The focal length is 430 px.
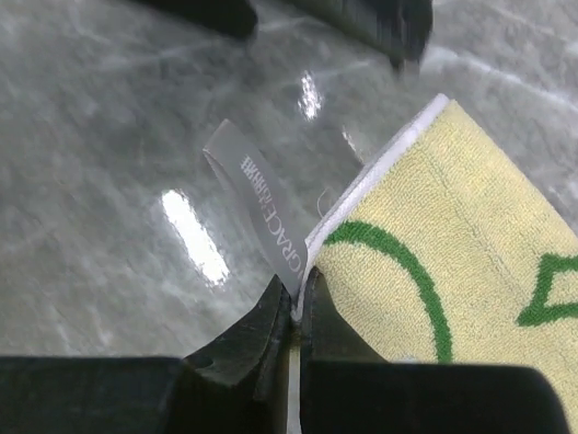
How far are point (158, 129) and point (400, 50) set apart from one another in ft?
0.48

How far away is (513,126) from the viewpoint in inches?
7.92

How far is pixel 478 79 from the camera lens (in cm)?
20.4

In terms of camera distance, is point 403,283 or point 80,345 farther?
point 80,345

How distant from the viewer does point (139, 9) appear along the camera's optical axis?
0.22m

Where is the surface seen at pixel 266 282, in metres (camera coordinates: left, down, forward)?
(0.010, 0.031, 0.206)

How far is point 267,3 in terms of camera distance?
0.711 ft

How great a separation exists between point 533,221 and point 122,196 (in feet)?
0.62

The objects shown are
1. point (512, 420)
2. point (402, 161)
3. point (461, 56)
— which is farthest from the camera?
point (461, 56)

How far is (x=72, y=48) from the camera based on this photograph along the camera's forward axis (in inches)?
8.79

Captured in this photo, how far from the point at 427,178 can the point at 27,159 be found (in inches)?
7.58

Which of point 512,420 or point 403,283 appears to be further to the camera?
point 403,283

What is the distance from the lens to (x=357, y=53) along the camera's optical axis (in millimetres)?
211

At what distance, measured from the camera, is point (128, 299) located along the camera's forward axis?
21.1 cm

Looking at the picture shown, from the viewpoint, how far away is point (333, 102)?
8.25 inches

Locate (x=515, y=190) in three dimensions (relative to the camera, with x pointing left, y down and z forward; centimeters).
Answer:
(-9.6, -1.1, 17.7)

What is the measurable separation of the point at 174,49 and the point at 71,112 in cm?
6.0

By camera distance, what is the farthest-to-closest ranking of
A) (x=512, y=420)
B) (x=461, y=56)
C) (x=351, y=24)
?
(x=461, y=56)
(x=351, y=24)
(x=512, y=420)

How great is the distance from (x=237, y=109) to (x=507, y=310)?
15.4cm

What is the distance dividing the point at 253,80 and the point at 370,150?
67mm

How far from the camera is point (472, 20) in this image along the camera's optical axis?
20.7cm

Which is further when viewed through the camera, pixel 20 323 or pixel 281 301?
pixel 20 323

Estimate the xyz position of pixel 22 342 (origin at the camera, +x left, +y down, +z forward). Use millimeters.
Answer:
(130, 61, 214)
